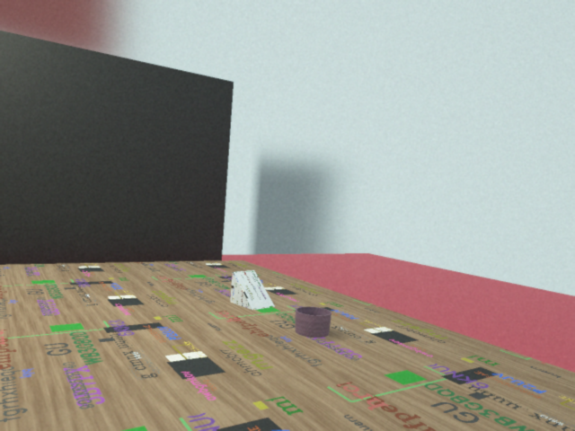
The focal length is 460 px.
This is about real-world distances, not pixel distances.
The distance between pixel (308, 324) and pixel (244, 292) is 0.15 m.
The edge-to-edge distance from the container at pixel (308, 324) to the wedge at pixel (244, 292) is 0.09 m.
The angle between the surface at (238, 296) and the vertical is 0 degrees.
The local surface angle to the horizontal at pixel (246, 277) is 41 degrees.
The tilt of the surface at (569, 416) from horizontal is 0 degrees.
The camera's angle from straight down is 88 degrees.
